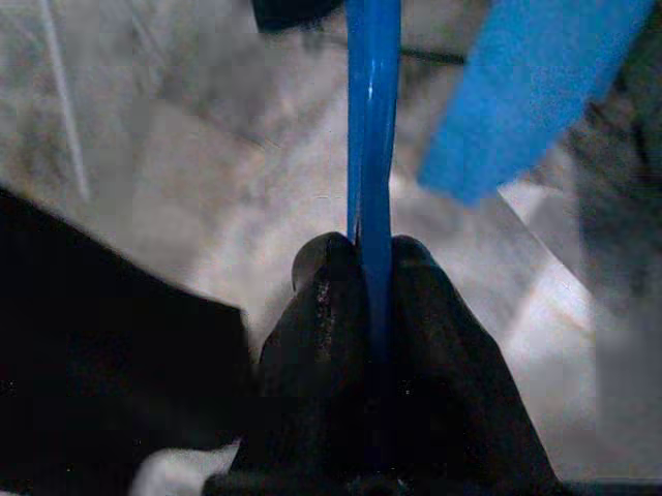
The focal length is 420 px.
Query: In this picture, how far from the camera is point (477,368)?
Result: 6.0 centimeters from the camera.
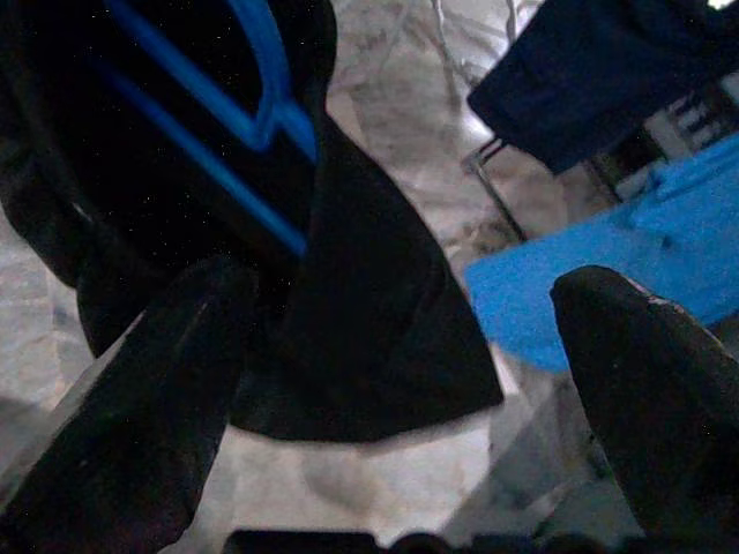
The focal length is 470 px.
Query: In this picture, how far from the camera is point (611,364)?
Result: 8.2 centimeters from the camera.
